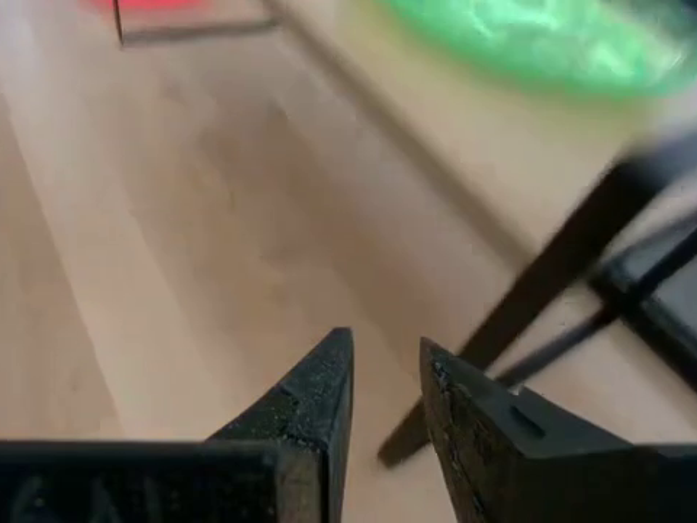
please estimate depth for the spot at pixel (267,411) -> Estimated at 66 millimetres.
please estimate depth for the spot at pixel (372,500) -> Estimated at 210 millimetres.
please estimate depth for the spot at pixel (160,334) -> Estimated at 235 millimetres.
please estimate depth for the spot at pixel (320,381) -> Estimated at 77 millimetres.
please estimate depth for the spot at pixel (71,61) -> Estimated at 352 millimetres.
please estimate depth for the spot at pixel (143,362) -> Estimated at 224 millimetres.
